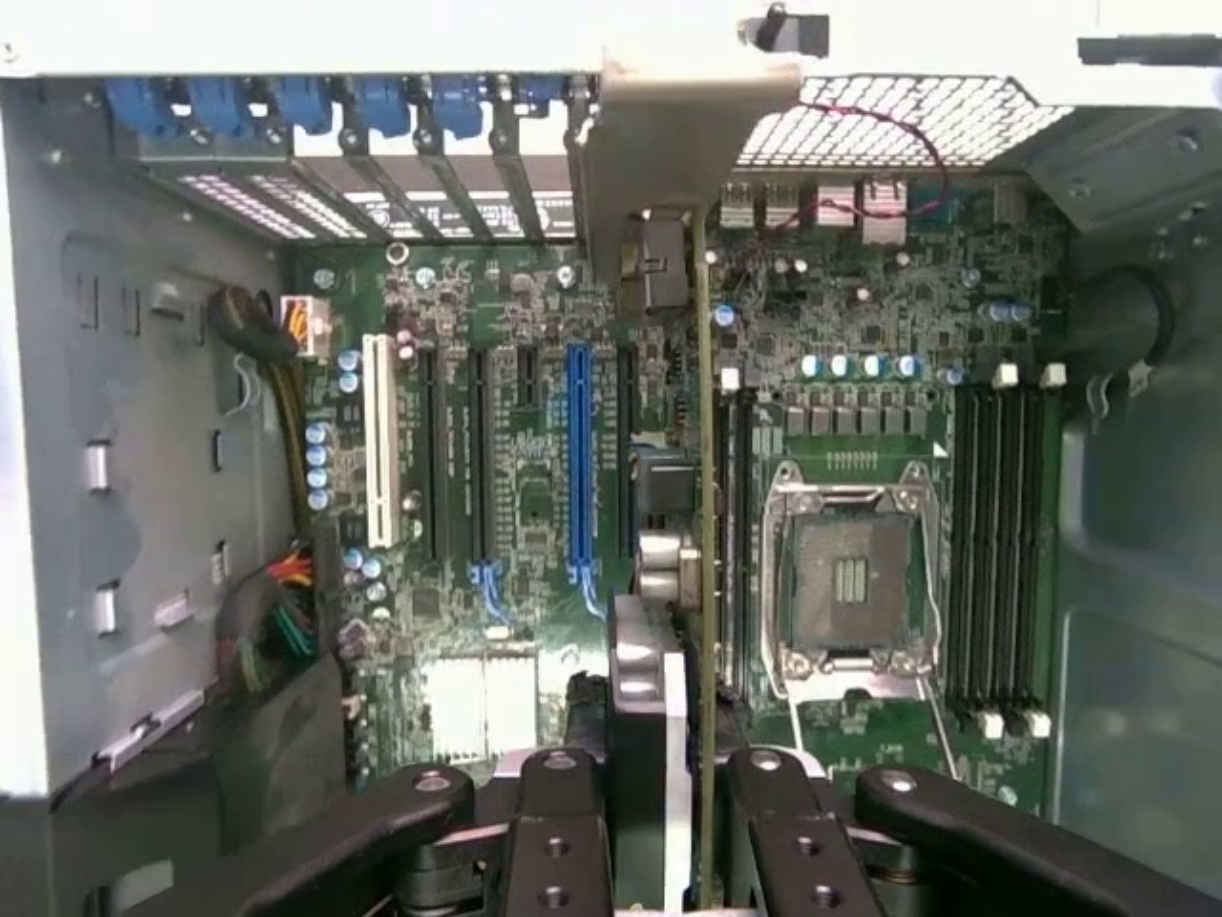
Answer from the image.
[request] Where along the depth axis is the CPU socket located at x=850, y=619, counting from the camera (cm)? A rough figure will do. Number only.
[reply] 32
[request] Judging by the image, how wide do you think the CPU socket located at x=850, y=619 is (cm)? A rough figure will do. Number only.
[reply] 7
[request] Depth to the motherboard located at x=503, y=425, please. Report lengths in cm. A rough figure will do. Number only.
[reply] 31
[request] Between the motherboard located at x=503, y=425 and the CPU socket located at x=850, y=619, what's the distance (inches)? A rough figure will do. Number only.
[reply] 7
